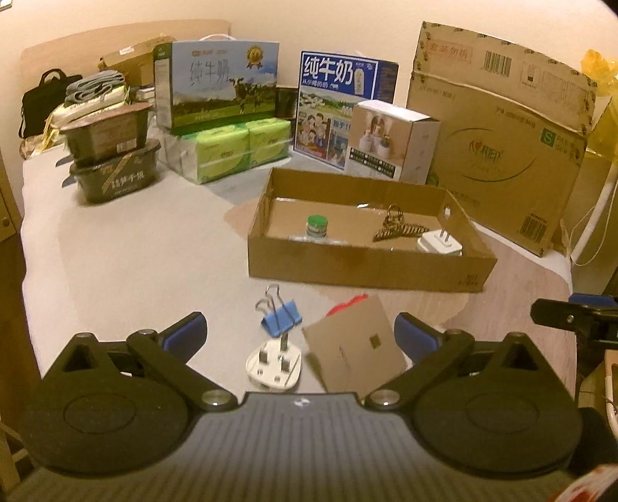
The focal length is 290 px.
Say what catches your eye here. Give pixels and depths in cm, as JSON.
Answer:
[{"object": "blue carton", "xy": [346, 96], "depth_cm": 57.5}, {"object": "small green-capped bottle", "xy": [317, 228], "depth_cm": 41.0}, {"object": "pale tabletop", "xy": [127, 262], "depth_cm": 35.2}, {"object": "shallow open cardboard tray", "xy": [371, 267], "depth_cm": 33.7}, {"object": "white three-pin plug", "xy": [275, 366], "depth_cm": 24.4}, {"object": "large cardboard box", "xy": [498, 143], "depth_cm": 43.7}]

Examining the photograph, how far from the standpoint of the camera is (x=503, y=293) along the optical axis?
36.7 cm

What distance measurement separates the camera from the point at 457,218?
17.61 inches

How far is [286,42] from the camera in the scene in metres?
1.29

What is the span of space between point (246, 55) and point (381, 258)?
52.0cm

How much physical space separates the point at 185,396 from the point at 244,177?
569mm

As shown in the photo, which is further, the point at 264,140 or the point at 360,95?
the point at 264,140

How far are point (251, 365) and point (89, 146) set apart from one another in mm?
478

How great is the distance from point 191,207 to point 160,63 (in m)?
0.33

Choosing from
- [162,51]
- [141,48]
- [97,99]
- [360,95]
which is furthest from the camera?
[141,48]

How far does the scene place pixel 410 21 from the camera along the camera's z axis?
86.0cm

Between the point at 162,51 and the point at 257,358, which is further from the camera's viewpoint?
the point at 162,51

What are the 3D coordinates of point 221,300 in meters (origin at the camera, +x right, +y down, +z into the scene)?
(-0.093, 0.065, 0.323)

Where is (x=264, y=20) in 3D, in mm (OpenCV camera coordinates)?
(-213, -1307, 1295)

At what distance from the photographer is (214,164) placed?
21.51 inches

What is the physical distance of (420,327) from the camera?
0.11 m

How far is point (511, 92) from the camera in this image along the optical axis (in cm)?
37.4
